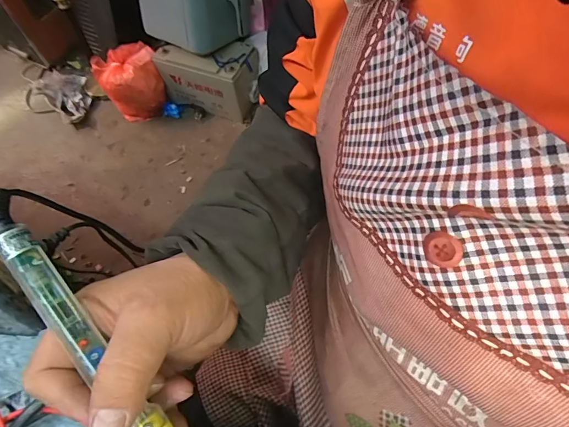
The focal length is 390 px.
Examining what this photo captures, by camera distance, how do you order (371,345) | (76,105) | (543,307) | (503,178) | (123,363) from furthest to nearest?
(76,105)
(371,345)
(123,363)
(543,307)
(503,178)

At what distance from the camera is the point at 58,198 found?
143.6 centimetres

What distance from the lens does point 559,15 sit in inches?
5.31

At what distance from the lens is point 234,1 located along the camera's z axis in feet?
4.44

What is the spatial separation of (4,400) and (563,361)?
0.33m

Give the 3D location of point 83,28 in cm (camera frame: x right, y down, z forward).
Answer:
(-83.1, -76.8, 163.7)

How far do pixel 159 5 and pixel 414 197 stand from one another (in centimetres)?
143.4

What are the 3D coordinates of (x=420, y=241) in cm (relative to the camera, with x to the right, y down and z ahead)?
(6.1, 1.3, 17.7)

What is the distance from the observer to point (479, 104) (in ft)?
0.44

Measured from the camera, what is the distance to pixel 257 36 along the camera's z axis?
1.52m

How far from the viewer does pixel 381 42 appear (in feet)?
0.64

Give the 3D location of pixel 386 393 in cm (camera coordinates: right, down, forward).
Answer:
(7.3, 12.9, 28.2)

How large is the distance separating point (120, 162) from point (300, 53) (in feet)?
4.46

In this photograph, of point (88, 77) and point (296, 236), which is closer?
point (296, 236)

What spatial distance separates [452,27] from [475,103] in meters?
0.05

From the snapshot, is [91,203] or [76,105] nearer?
[91,203]

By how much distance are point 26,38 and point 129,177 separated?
0.90 m

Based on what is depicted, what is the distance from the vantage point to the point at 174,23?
54.55 inches

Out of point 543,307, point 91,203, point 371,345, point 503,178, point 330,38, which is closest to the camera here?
point 503,178

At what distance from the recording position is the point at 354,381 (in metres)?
0.30

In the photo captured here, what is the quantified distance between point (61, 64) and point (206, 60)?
861 mm

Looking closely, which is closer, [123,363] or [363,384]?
[123,363]

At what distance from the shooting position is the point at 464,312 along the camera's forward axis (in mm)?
172
